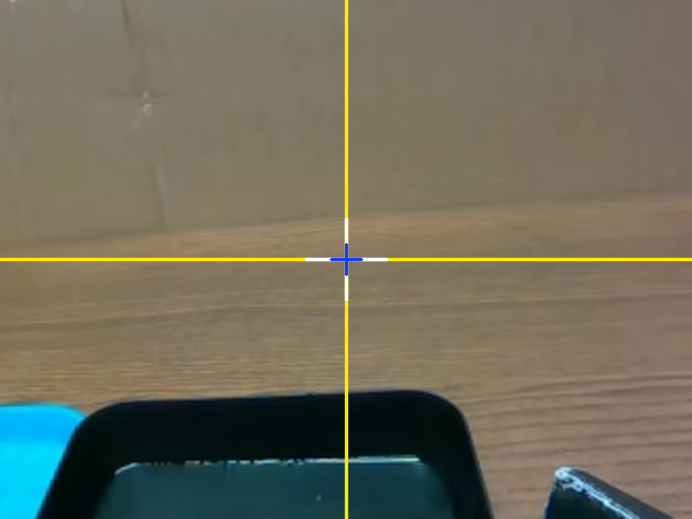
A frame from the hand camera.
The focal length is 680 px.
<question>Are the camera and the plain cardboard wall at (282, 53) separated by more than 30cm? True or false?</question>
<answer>true</answer>
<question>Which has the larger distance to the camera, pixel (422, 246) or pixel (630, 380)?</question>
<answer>pixel (422, 246)</answer>
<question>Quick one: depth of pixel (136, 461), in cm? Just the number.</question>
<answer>34.6</answer>
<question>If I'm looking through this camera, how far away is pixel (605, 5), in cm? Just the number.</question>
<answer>57.6</answer>
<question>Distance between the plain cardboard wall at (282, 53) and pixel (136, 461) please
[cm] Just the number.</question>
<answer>37.0</answer>
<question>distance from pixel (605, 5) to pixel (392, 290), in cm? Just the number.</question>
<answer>28.6</answer>
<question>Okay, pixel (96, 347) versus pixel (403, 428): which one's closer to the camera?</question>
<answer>pixel (403, 428)</answer>
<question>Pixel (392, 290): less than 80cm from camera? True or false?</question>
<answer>true</answer>
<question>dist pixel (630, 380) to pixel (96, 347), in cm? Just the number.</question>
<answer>33.7</answer>
